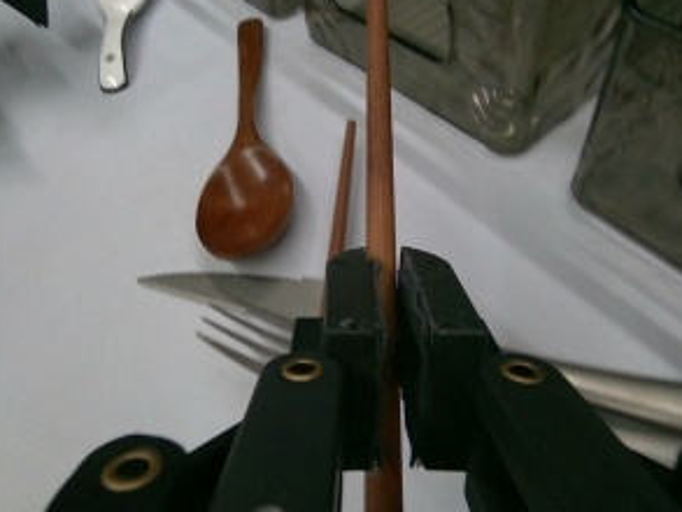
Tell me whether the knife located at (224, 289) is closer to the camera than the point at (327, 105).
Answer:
yes
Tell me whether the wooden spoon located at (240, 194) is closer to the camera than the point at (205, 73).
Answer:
yes
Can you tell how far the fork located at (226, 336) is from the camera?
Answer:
Close to 18.8 cm.
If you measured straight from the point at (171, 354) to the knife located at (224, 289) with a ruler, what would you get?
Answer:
About 3.2 cm apart.
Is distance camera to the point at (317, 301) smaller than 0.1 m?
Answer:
no
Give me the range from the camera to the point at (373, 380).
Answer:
Depth: 7.4 cm.
